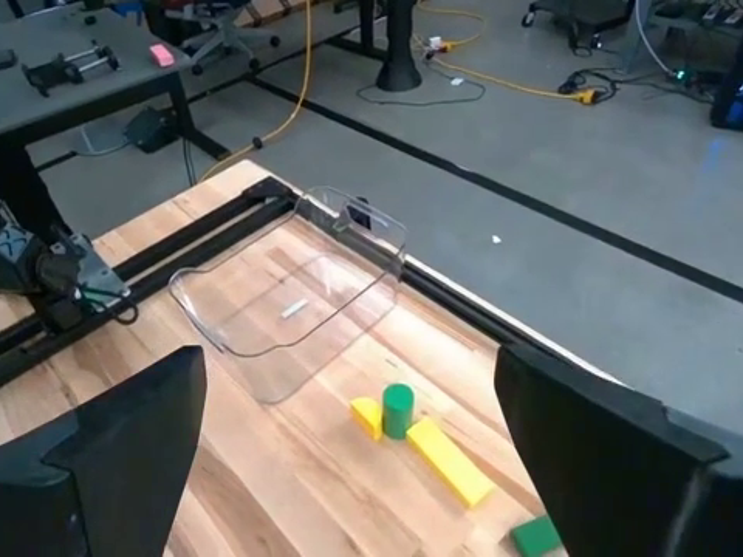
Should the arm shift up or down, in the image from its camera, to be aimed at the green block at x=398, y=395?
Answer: Down.
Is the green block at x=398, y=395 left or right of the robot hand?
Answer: Right.
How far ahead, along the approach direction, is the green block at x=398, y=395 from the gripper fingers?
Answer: 32.5 cm.
